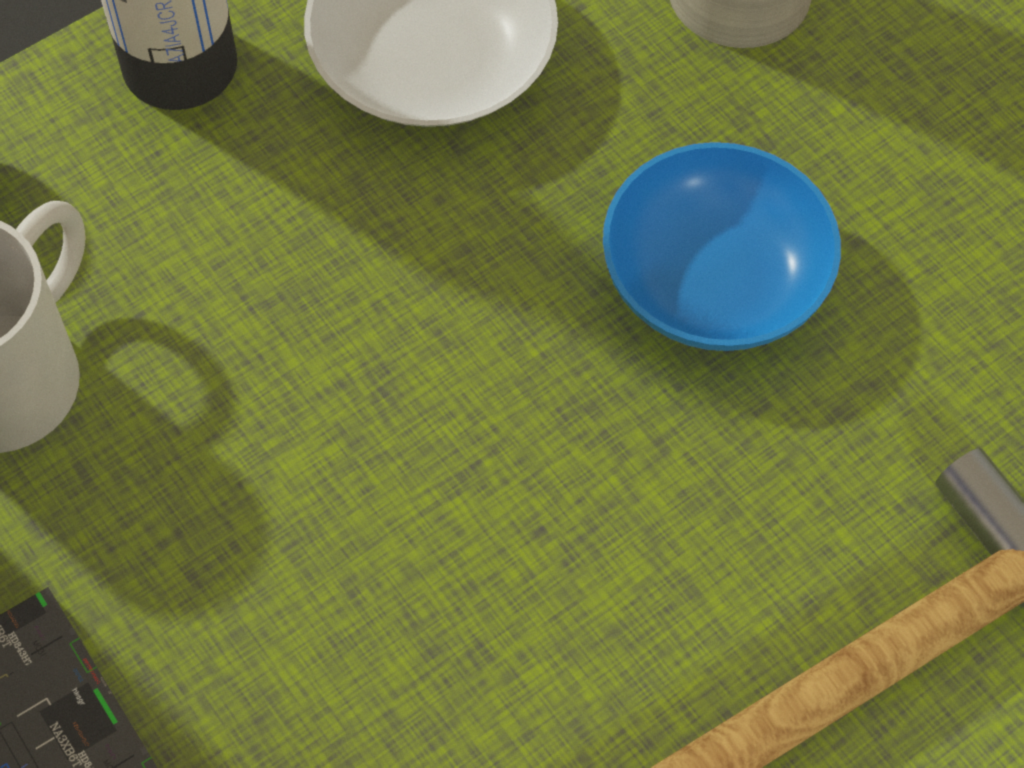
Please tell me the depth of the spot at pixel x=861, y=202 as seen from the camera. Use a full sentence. Looking through the camera, the spot at pixel x=861, y=202 is about 100.4 cm away.
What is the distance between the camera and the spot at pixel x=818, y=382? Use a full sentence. The distance from the camera to the spot at pixel x=818, y=382 is 95.6 cm.
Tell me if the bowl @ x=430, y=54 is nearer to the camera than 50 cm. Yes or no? no
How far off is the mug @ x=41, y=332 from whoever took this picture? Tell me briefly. The scene depth at the mug @ x=41, y=332 is 88.6 cm.
